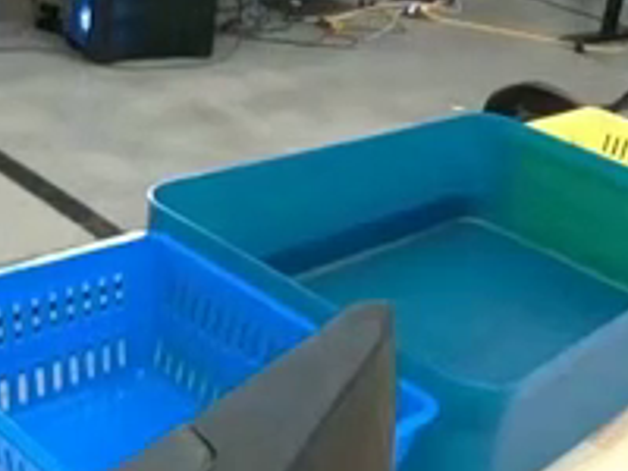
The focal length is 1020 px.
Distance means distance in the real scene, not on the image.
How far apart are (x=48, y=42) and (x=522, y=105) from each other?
309.5cm

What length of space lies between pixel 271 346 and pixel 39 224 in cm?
209.5

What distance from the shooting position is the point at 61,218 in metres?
2.432

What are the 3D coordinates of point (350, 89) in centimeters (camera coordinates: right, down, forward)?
(13.4, -50.9, 355.1)

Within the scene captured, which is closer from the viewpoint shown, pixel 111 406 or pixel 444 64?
pixel 111 406

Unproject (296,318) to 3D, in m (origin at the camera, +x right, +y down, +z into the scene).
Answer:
(-0.005, 0.029, 0.370)

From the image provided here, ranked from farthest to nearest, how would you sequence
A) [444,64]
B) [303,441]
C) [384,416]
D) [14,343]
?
[444,64] > [14,343] > [384,416] > [303,441]

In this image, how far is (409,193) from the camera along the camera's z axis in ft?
1.877

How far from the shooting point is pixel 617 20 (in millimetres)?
4419

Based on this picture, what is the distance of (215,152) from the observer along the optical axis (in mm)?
2889

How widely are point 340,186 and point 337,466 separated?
44.9 cm

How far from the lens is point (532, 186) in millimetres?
587

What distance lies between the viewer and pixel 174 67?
353.4 cm

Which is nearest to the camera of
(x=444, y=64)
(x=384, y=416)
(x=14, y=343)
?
(x=384, y=416)

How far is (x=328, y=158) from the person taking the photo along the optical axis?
0.512 m

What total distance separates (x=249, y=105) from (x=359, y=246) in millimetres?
2776

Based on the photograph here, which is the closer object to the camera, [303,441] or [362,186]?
[303,441]

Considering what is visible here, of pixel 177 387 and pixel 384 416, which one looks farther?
pixel 177 387

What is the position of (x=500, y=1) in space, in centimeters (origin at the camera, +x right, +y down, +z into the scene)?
(91.9, -114.8, 487.3)

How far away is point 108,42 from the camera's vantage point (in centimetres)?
346.3

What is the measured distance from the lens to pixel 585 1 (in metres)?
4.802

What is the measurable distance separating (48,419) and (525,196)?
1.016ft
